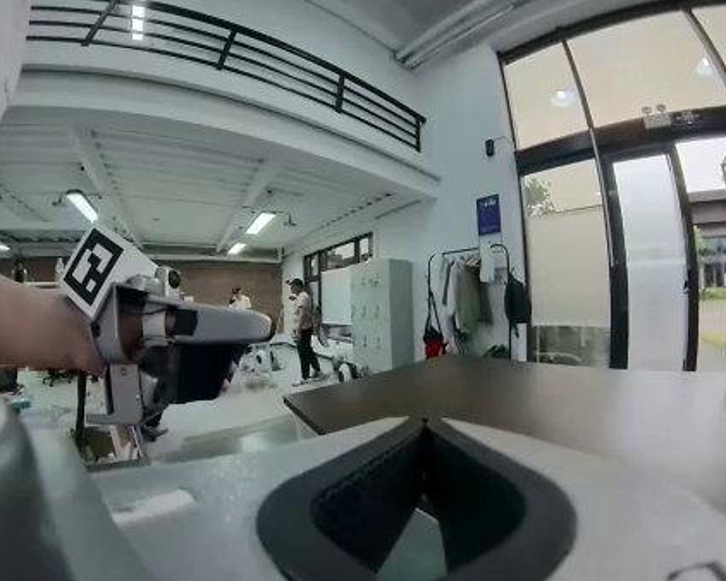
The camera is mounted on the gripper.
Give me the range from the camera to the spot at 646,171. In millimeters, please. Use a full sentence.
In camera coordinates, the spot at 646,171 has a depth of 1386 millimeters.
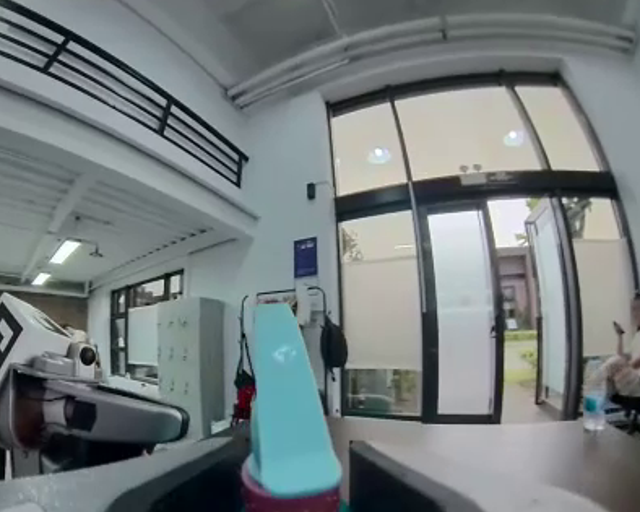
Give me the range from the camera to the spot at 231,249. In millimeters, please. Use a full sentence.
In camera coordinates, the spot at 231,249 has a depth of 3189 millimeters.
